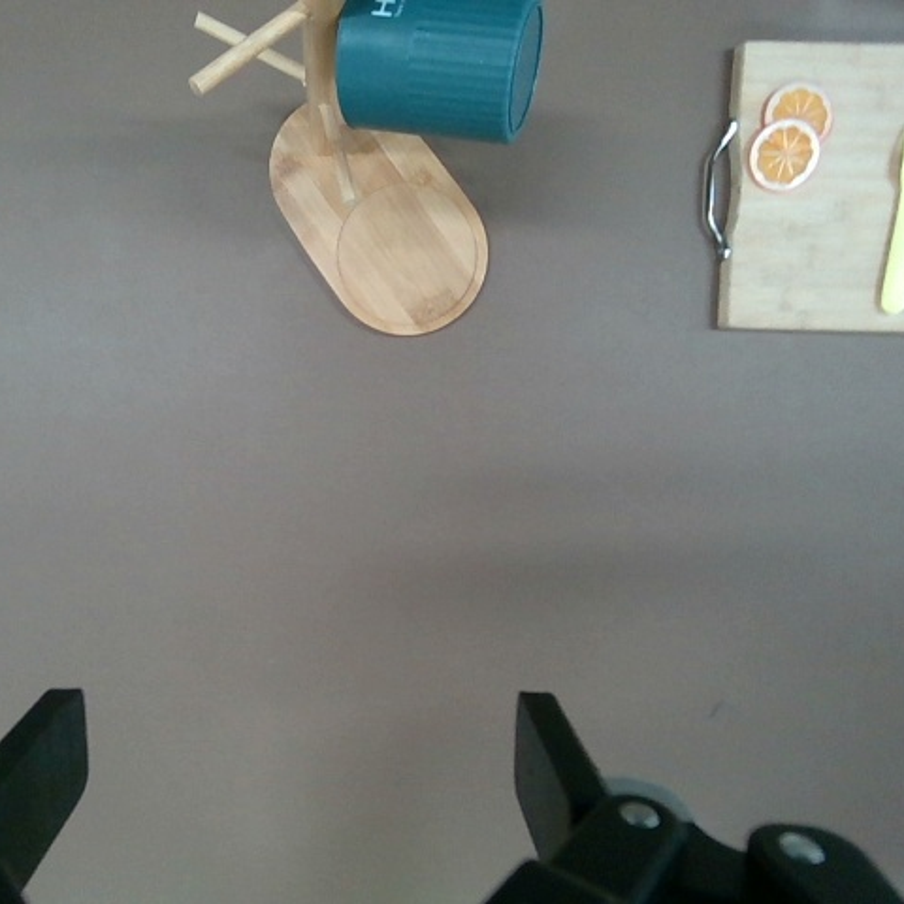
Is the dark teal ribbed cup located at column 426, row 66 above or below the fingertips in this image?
above
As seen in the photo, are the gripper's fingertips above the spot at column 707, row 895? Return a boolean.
true
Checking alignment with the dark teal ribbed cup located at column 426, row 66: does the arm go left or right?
right
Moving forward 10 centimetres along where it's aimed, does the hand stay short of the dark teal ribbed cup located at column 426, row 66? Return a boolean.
true
